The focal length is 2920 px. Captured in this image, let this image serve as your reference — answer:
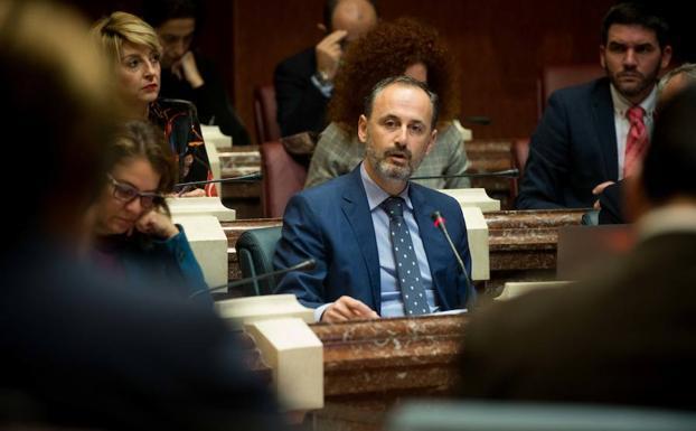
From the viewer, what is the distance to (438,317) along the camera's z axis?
5.25 meters

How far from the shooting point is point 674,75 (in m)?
7.85

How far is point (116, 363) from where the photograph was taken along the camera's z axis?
2328 millimetres

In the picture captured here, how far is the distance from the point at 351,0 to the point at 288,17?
3.09 meters

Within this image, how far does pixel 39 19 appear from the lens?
7.89 ft

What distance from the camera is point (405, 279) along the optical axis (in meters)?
6.68

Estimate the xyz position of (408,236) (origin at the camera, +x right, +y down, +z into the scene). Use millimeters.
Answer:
(142, 50, 6824)

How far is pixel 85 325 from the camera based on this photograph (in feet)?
7.69

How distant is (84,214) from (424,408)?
1.34 feet

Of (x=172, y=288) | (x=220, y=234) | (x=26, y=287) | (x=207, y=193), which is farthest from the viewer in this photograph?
(x=207, y=193)

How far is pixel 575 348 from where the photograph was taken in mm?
2775

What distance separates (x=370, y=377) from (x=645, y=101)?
4503 millimetres

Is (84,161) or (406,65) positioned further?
(406,65)

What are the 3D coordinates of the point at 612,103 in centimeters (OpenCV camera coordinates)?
(83, -35, 922)

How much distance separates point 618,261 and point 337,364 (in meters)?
1.92

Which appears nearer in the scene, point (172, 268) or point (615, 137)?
point (172, 268)

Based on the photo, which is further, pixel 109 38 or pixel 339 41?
pixel 339 41

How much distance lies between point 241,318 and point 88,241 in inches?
74.8

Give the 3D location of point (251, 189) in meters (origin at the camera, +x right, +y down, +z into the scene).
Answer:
(-0.32, -0.09, 9.80)

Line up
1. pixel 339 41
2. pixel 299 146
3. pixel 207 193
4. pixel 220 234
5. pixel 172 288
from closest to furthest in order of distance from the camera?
pixel 172 288 → pixel 220 234 → pixel 207 193 → pixel 299 146 → pixel 339 41

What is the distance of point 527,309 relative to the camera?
2.88m

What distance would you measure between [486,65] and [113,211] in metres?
9.76

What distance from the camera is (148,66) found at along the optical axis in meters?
7.64
